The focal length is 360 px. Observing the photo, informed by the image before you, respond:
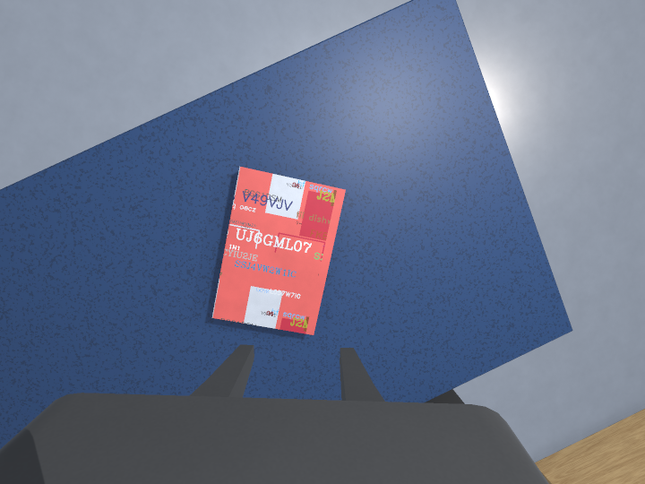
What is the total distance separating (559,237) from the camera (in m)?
1.222

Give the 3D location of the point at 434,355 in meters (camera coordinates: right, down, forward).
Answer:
(0.159, 0.162, 0.516)

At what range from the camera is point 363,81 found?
45.3cm

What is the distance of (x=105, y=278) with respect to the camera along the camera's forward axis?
1.508 ft

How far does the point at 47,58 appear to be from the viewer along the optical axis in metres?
1.009

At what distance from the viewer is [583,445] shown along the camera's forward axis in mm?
1318

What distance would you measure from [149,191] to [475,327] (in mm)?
476

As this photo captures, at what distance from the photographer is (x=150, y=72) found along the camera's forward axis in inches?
40.84

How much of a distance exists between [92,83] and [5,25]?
0.259 metres

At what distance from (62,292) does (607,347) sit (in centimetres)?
162.9

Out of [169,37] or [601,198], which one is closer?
[169,37]

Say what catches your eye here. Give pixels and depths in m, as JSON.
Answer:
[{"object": "book", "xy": [277, 251], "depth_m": 0.444}]

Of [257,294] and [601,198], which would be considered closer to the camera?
[257,294]

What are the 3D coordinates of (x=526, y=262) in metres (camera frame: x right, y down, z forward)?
(0.287, 0.028, 0.508)

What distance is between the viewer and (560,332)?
528mm

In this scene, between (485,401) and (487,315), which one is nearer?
(487,315)

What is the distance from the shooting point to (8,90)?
1012 millimetres

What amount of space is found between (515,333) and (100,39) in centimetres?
124.4
